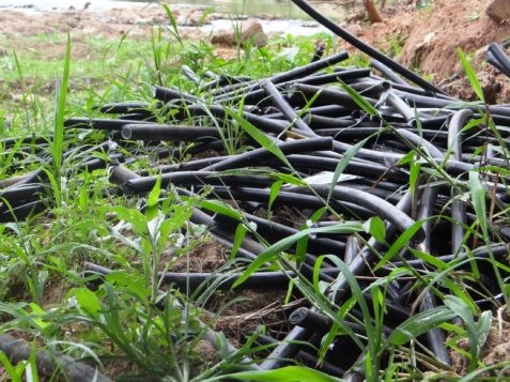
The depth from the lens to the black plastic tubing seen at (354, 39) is 2.35 m.
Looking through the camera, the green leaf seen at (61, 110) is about 1.88 m away.
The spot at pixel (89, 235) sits 1.78 m from the camera.
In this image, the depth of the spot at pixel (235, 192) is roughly 1.82 m.
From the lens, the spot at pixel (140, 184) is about 1.82 m away.
